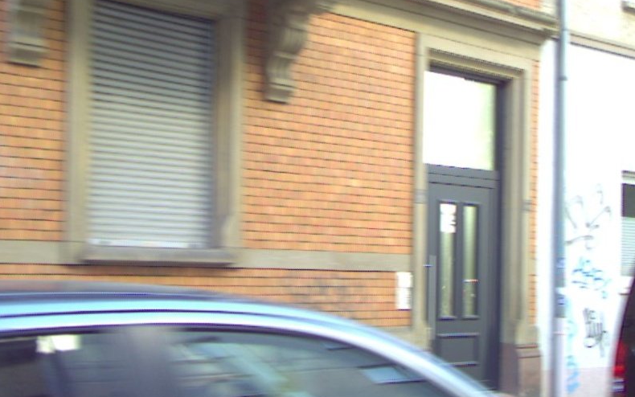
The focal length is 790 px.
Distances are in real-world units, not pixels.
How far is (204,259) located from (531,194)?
4.04 metres

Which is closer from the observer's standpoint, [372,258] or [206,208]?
[206,208]

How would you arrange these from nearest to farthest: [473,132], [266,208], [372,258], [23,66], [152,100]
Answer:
[23,66] → [152,100] → [266,208] → [372,258] → [473,132]

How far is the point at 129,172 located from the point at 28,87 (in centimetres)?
102

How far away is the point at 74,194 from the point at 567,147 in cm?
563

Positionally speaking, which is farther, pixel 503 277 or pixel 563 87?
pixel 563 87

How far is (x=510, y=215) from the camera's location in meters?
8.47

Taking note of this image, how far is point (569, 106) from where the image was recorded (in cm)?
909

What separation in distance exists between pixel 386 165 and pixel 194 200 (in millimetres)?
1920

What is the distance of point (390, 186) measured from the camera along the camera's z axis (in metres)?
7.58

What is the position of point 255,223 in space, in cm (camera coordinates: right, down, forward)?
(-53, 21, 671)

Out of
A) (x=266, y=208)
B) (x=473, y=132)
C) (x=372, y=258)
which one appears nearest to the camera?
(x=266, y=208)

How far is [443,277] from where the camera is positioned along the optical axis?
8.45m

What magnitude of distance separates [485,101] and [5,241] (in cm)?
530

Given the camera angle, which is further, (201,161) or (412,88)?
(412,88)

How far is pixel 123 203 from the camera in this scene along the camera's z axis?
6210 mm

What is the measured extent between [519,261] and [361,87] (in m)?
2.55

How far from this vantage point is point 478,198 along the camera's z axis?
27.9 ft

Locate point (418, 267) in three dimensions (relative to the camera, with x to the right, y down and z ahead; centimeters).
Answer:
(98, 65, 786)

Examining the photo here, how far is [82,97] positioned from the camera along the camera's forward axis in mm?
6075

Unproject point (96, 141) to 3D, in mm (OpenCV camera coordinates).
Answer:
(-1733, -431, 6158)

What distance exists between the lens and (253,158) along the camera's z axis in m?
6.75

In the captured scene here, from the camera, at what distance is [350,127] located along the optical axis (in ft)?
24.0
